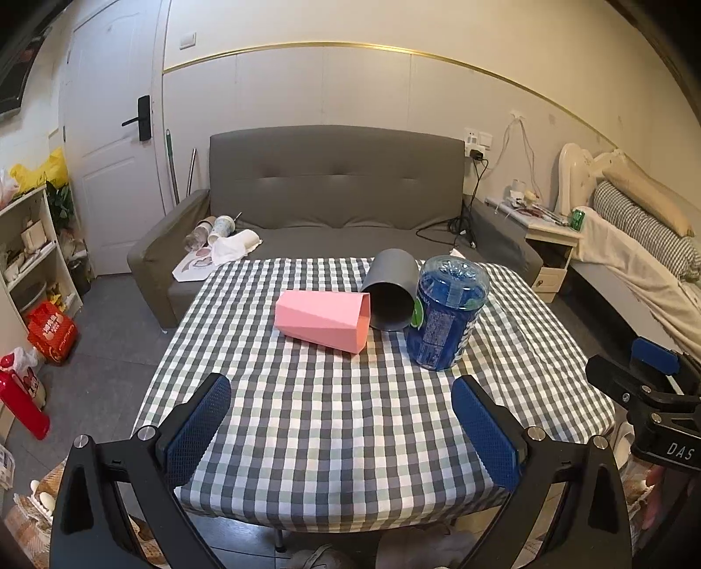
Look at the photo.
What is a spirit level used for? A spirit level is used to check whether a surface is perfectly horizontal or vertical.
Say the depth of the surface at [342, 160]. 1014 mm
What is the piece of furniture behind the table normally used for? Sitting and relaxing
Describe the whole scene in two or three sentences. A table covered with a checked cloth stands in a small room, with a few containers lying or standing on it. Behind it is a grey sofa against a pale wall, with a door to the left and a bed and bedside table to the right. Black gripper fingers with blue pads reach in from the bottom of the view.
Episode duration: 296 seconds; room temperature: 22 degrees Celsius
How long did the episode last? The episode lasted 296 seconds.
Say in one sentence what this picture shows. A robot gripper's view of a table with a checked cloth, holding a pink container, a dark grey cylinder and a blue plastic bottle, in front of a sofa.
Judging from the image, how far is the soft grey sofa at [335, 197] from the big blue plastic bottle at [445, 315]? 964 mm
